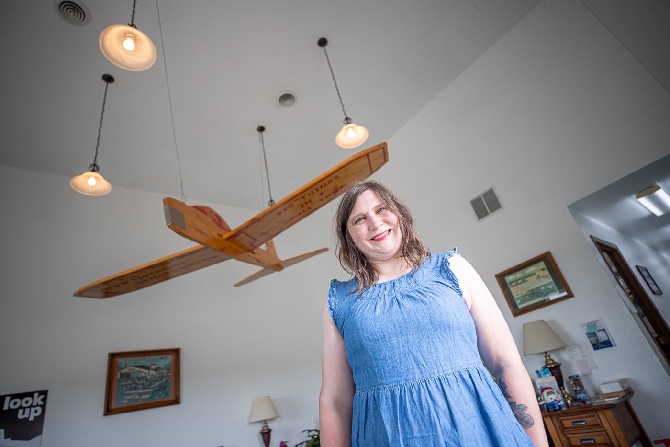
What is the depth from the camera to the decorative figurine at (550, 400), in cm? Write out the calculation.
Opposite edges: (550, 386), (550, 411)
Actual span parallel to the image plane ≈ 20.5 cm
Span in pixels = 411 − 386 = 25 px
Focal length ≈ 360 px
Distance from the camera = focal length × actual span / span in pixels = 360 × 20.5 / 25 = 295.2 cm
